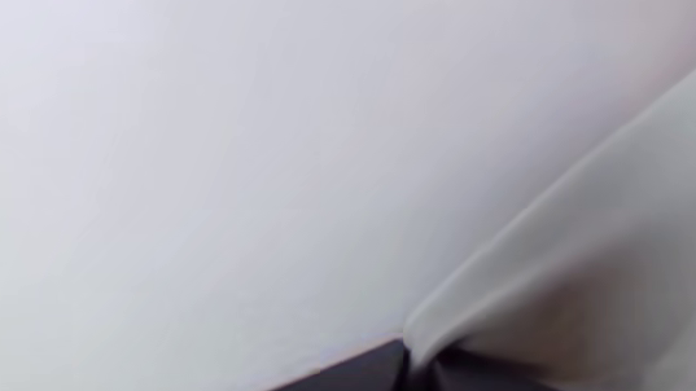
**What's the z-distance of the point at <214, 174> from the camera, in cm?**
40.2

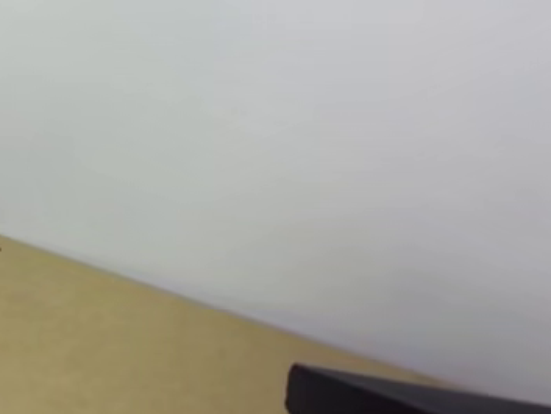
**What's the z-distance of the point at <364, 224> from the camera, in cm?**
60.1

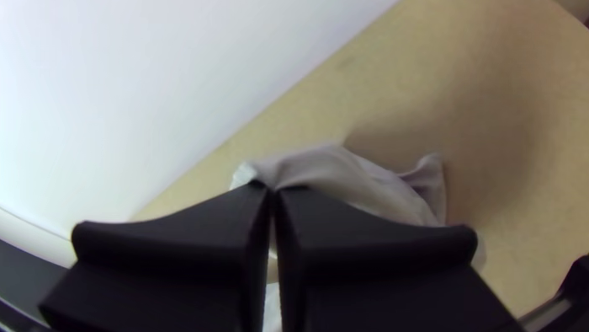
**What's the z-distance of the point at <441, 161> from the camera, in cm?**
29.8

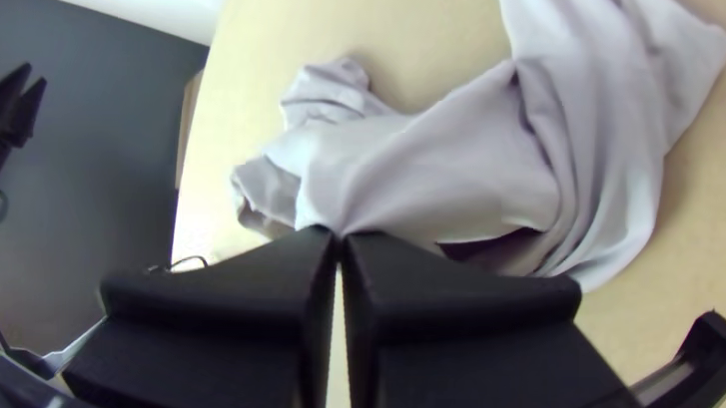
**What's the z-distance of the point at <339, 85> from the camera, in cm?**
31.0

